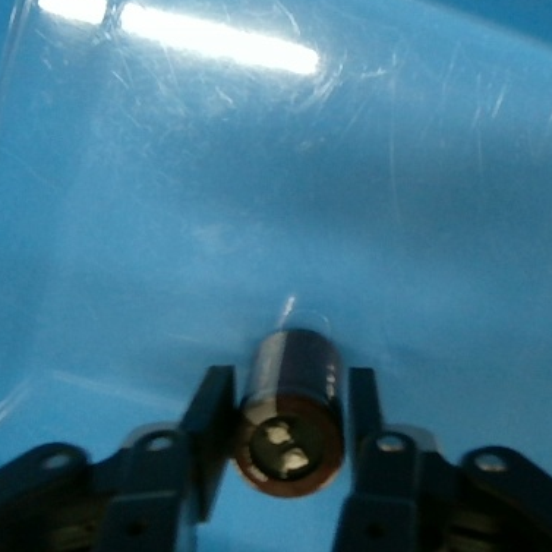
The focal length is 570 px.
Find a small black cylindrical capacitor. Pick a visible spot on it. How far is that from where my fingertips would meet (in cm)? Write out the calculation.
Where the fingertips would meet: pixel (289, 421), depth: about 16.4 cm
Small black cylindrical capacitor: pixel (289, 438), depth: about 14.3 cm
Forward = object depth - fingertip depth = 14.3 - 16.4 = -2.1 cm
Right of the fingertips: about 0.1 cm
Down from the fingertips: about -0.4 cm
Total distance = sqrt(forward^2 + right^2 + down^2) = sqrt((-2.1)^2 + 0.1^2 + (-0.4)^2) = 2.1 cm
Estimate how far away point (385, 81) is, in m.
0.169
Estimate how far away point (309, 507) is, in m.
0.194
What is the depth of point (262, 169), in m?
0.174
